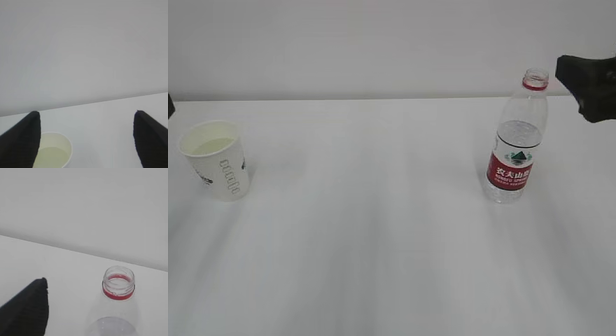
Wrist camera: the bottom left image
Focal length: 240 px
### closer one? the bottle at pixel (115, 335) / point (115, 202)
The bottle at pixel (115, 335)

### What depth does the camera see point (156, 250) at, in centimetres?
54.9 cm

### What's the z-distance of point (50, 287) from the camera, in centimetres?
53.0 cm

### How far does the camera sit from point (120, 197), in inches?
19.8 in

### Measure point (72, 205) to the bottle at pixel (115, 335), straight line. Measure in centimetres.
38.6 cm

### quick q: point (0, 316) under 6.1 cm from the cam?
Nope

